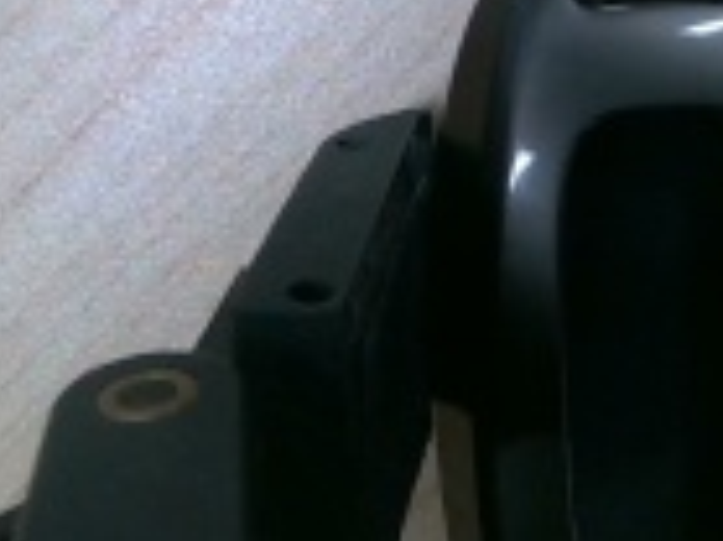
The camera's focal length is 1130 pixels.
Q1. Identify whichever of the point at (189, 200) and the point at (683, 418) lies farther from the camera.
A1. the point at (189, 200)

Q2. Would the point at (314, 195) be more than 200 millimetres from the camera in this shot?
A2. no

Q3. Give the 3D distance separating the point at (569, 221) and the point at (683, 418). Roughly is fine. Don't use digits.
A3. seventeen millimetres

